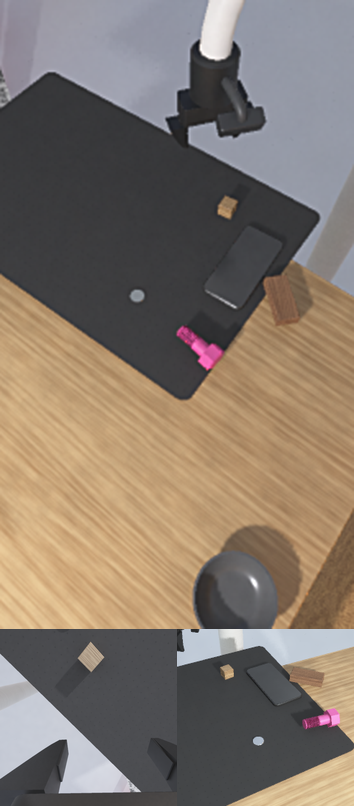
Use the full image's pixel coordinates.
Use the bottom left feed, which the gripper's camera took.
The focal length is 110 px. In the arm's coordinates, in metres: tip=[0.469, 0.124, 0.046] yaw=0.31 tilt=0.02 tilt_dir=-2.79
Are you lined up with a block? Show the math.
Block: at (90, 657)
Where the gripper would land: (100, 709)
Error right in the image ≈ -0.015 m
Error up in the image ≈ 0.076 m
Image right, in the arm's axes = (cos(yaw), sin(yaw)) = (cos(0.31), sin(0.31)) = (0.952, 0.305)
Image up, in the arm's axes = (-sin(yaw), cos(yaw)) = (-0.305, 0.952)
Move = error right · image right + error up · image up = -0.015 · (0.952, 0.305) + 0.076 · (-0.305, 0.952) = (-0.037, 0.068) m
Goal = tip + move = (0.469, 0.124) + (-0.037, 0.068) = (0.432, 0.192) m
Distance to move = √((-0.037)² + 0.068²) = 0.077 m
Lined up (within 0.02 m)? 0.077 ≥ 0.02, so no
